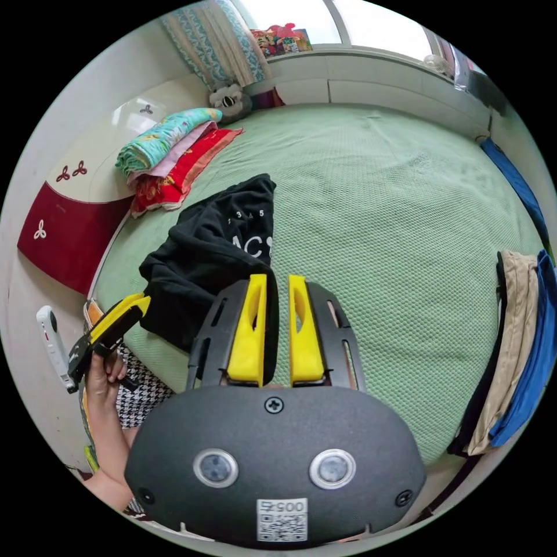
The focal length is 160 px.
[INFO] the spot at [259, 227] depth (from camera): 285 millimetres
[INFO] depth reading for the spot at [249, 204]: 295 millimetres
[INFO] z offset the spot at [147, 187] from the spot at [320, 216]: 200 millimetres
